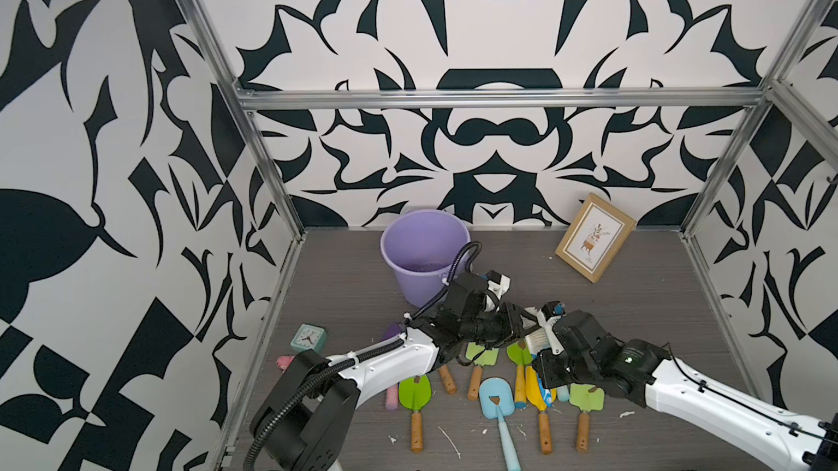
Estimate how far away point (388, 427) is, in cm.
86.6
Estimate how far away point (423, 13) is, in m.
0.816
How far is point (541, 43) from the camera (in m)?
0.871
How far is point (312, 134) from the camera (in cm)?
102.6
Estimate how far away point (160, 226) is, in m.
0.735
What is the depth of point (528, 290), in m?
1.095
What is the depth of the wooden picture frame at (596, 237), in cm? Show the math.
Edge pixels: (576, 267), (616, 207)
Actual size ≈ 18.8 cm
Size in pixels = √((616 − 576)² + (267 − 207)²) = 72 px
Focal length ≈ 410 px
Distance = focal length × actual size / size in pixels = 410 × 18.8 / 72 = 107.1 cm
